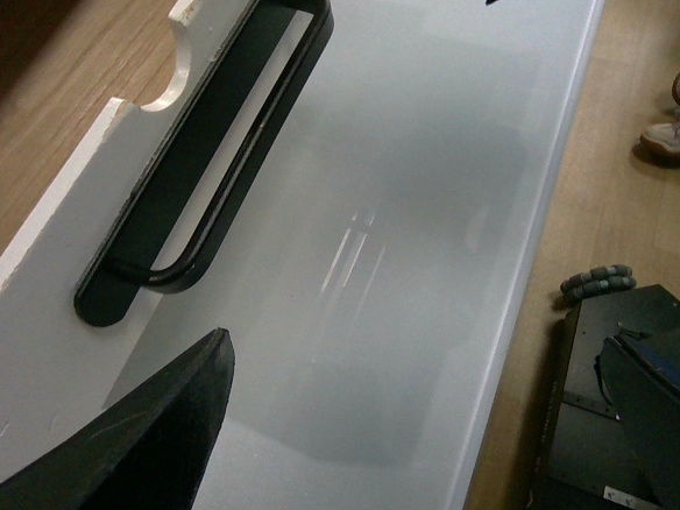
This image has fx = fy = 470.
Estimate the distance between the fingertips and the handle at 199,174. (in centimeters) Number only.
15.1
